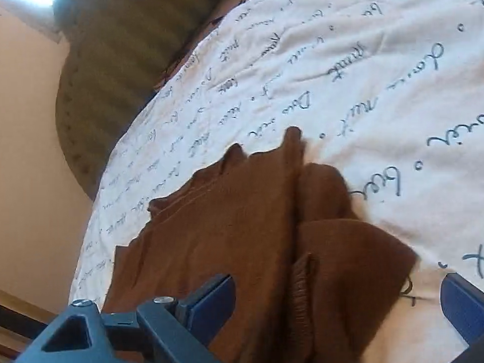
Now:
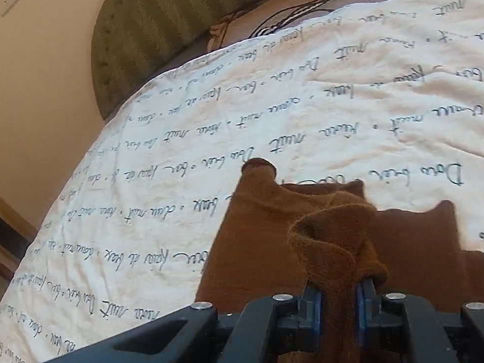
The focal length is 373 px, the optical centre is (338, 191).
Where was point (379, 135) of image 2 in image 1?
[255, 103]
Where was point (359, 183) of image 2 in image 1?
[238, 147]
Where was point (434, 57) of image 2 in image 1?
[286, 20]
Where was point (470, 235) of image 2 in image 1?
[313, 141]
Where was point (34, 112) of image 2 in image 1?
[34, 221]
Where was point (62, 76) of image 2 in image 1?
[47, 181]
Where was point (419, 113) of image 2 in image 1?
[280, 69]
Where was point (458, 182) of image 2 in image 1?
[307, 105]
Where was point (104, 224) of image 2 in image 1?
[101, 276]
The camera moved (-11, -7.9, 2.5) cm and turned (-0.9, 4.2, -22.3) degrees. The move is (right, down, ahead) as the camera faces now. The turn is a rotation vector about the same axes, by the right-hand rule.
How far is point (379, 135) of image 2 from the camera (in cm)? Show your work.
Match in image 1: (255, 103)
Lens distortion: small
Corrected for the turn = (255, 103) rotated by (0.9, -4.2, 22.3) degrees = (268, 65)
Shift in x = 268 − 379 = -111 px
Pixels from centre = 268 − 338 = -70 px
Depth = (focal length × move right − pixels from centre × move ahead) ÷ shift = (373 × (-11) − (-70) × 2.5) ÷ (-111) = (-4103 − (-175)) ÷ (-111) = -3928 ÷ (-111) = 35.4 cm
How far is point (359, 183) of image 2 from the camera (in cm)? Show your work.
Match in image 1: (238, 147)
Lens distortion: small
Corrected for the turn = (238, 147) rotated by (0.9, -4.2, 22.3) degrees = (235, 99)
Shift in x = 235 − 359 = -124 px
Pixels from centre = 235 − 338 = -103 px
Depth = (focal length × move right − pixels from centre × move ahead) ÷ shift = (373 × (-11) − (-103) × 2.5) ÷ (-124) = (-4103 − (-257.5)) ÷ (-124) = -3845.5 ÷ (-124) = 31.0 cm
